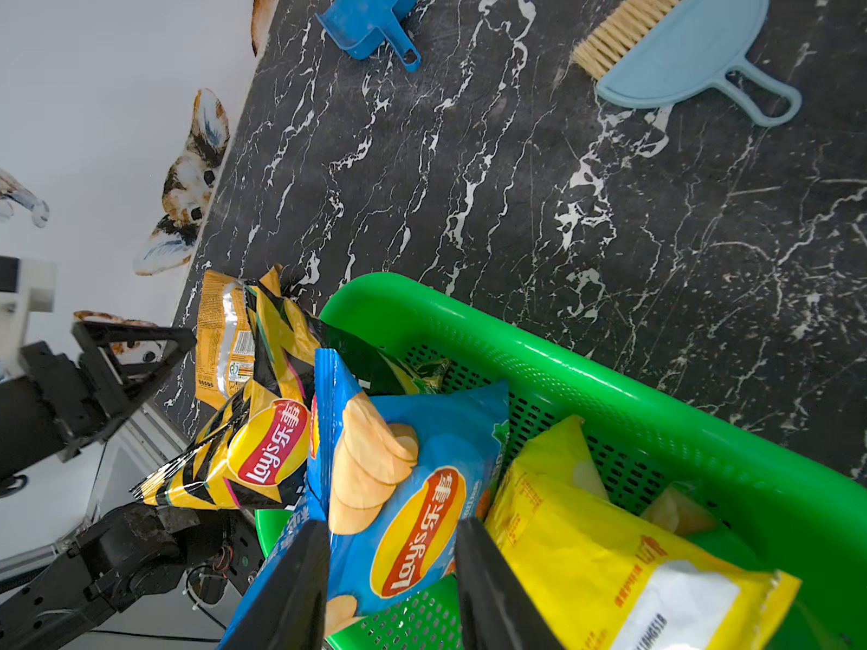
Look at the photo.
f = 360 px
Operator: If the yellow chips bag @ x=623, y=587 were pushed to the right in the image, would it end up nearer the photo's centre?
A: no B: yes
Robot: A
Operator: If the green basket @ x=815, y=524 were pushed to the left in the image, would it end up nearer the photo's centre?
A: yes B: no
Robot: A
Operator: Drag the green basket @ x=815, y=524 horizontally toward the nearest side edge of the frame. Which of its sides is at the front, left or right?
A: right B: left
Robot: A
